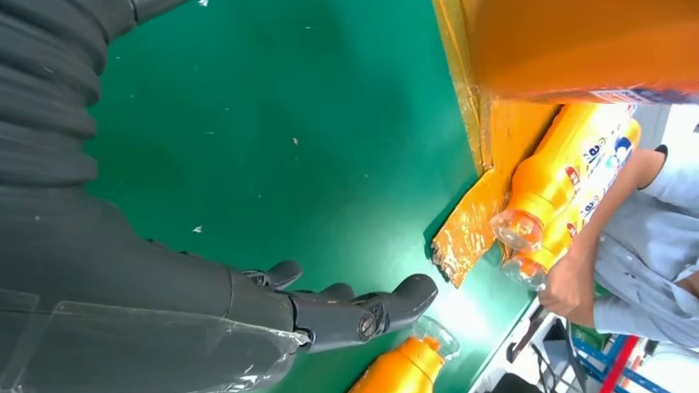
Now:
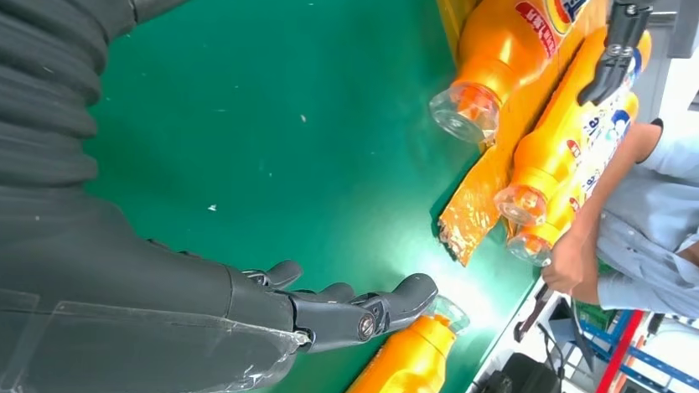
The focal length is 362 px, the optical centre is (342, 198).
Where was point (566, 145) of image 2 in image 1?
[565, 172]
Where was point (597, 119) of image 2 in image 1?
[597, 147]
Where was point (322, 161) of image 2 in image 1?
[313, 183]
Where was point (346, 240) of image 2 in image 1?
[336, 261]
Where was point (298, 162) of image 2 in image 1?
[289, 184]
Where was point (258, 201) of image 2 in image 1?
[246, 223]
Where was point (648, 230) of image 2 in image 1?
[646, 257]
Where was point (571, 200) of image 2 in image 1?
[568, 226]
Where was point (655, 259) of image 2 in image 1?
[653, 286]
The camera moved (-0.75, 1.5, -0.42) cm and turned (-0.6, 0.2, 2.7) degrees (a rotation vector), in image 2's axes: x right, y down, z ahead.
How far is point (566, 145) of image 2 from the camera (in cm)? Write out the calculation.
In image 1: (565, 172)
Lens distortion: small
Without the rotation = (565, 172) rotated by (0.6, -0.2, -2.7) degrees = (562, 158)
Shift in y = 158 - 145 = 13 px
Pixels from centre = 158 - 198 = -40 px
Depth = (focal length · move down - pixels from centre · move ahead) / shift = (362 · 1.5 - (-40) · (-0.42)) / 13 = (543 - 16.8) / 13 = 526.2 / 13 = 40.5 cm
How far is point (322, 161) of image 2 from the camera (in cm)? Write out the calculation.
In image 1: (313, 183)
Lens distortion: small
Without the rotation = (313, 183) rotated by (0.6, -0.2, -2.7) degrees = (311, 181)
Shift in y = 181 - 161 = 20 px
Pixels from centre = 181 - 198 = -17 px
Depth = (focal length · move down - pixels from centre · move ahead) / shift = (362 · 1.5 - (-17) · (-0.42)) / 20 = (543 - 7.14) / 20 = 535.86 / 20 = 26.8 cm
